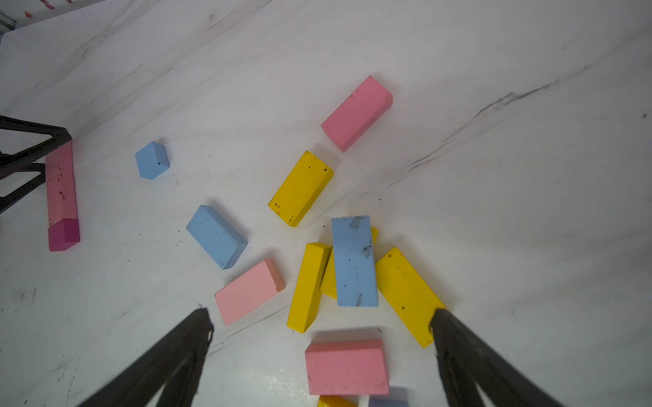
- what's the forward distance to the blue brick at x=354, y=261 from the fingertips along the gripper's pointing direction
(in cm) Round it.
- 7 cm
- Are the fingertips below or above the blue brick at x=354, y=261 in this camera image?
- below
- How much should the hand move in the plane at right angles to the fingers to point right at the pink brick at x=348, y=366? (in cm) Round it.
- right 2 cm; down 10 cm
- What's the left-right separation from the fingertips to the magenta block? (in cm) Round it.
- left 32 cm
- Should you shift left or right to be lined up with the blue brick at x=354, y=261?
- right
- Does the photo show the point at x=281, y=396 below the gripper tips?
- yes
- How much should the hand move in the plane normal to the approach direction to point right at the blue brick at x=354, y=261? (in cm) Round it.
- right 3 cm; down 3 cm
